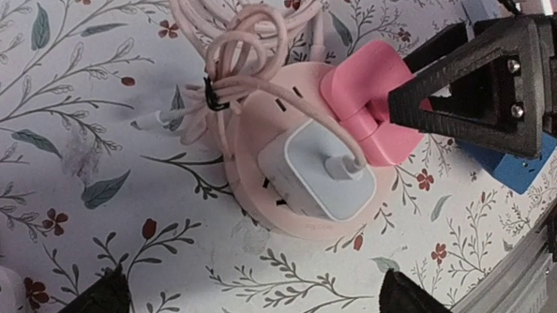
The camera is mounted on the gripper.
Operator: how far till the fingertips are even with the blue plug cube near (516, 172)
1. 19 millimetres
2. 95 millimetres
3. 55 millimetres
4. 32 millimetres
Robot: 2
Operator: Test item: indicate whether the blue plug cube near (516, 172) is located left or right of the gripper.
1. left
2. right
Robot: 2
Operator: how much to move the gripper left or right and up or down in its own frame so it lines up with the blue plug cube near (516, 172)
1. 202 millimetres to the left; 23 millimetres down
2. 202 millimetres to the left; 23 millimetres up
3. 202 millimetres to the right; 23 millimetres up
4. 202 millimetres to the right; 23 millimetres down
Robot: 4
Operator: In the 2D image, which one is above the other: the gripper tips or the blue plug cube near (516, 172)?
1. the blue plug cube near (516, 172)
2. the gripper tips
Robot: 1
